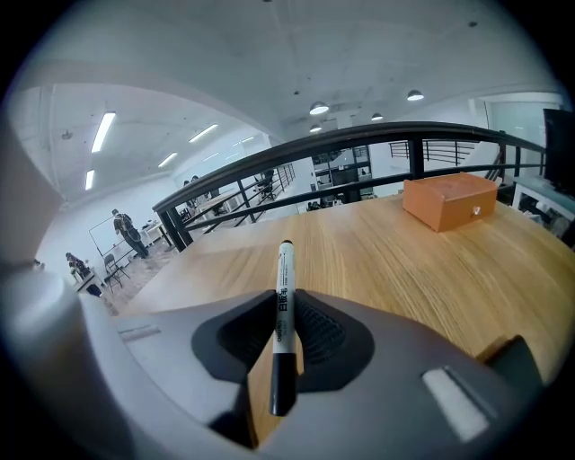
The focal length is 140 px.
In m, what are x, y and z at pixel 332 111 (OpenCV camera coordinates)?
(1.887, -4.708, 4.563)

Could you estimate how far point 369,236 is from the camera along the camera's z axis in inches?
10.39

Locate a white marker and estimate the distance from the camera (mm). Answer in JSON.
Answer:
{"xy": [285, 301], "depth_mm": 104}

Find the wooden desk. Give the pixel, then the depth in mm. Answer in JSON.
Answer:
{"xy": [386, 261], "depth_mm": 192}

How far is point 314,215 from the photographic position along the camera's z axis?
1.468 feet

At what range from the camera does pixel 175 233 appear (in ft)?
2.742

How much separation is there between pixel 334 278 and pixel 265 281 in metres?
0.124

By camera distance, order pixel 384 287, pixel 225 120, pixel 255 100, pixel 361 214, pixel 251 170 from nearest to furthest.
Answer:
pixel 384 287 → pixel 361 214 → pixel 251 170 → pixel 255 100 → pixel 225 120

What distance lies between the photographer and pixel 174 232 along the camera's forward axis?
83.0 cm

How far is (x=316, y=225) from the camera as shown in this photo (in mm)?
377

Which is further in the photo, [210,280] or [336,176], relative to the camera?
[336,176]

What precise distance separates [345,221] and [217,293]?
350mm

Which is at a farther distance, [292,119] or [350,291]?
[292,119]

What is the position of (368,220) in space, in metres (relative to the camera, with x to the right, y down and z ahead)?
(0.209, -0.010, 0.320)

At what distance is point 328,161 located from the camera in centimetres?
643.7

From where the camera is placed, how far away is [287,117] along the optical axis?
4.554 metres

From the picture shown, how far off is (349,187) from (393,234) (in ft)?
1.165

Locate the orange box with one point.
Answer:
(449, 200)

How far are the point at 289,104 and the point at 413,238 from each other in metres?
5.329

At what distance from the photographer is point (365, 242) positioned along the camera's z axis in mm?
254
